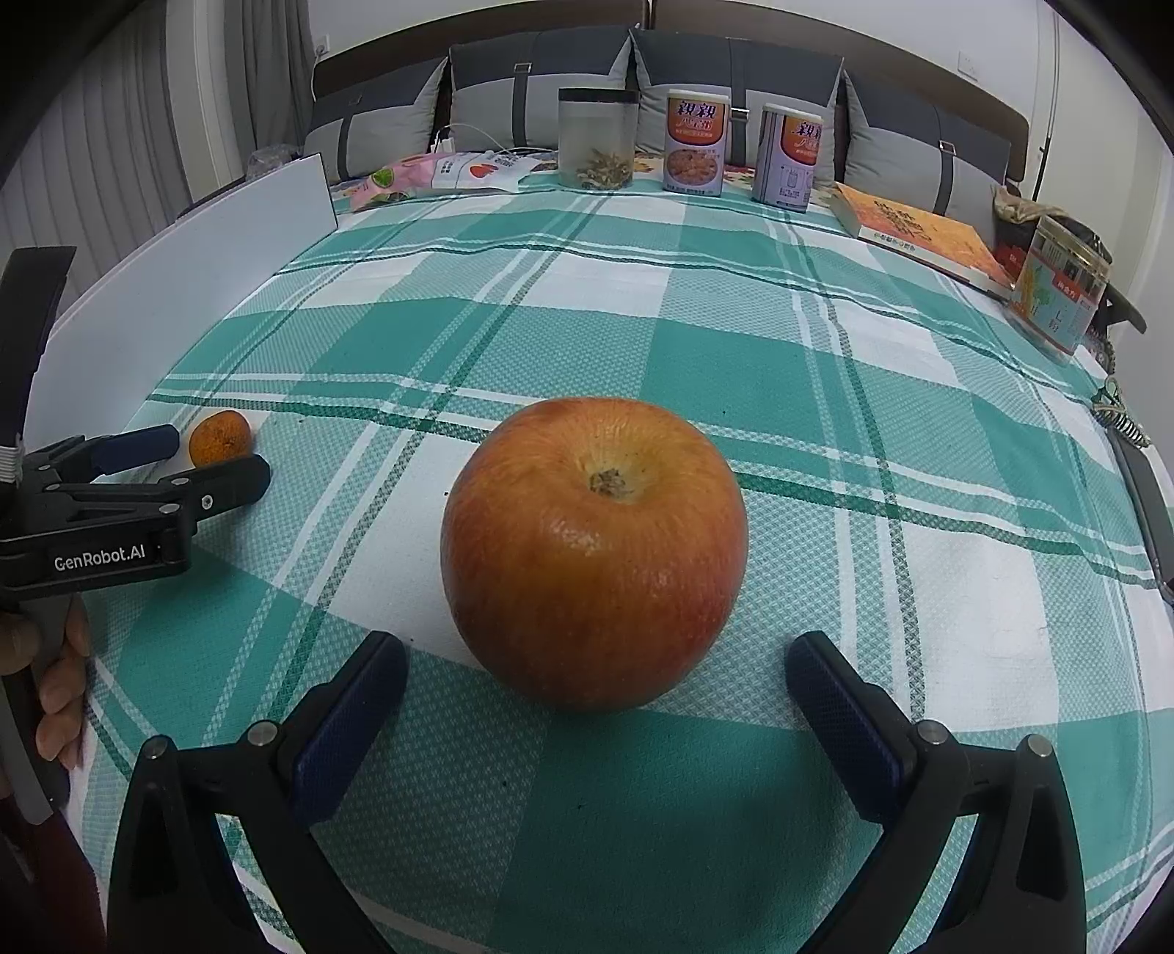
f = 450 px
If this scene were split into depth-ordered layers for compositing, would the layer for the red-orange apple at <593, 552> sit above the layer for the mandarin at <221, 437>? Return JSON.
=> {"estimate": "yes"}
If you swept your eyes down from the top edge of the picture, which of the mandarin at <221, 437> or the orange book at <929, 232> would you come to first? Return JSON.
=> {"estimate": "the orange book"}
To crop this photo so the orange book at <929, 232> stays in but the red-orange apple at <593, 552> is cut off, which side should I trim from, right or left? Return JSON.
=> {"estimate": "left"}
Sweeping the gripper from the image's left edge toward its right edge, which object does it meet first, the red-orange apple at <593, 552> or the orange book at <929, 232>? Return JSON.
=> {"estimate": "the red-orange apple"}
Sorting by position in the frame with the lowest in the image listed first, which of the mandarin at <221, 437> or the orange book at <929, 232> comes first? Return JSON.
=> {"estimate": "the mandarin"}
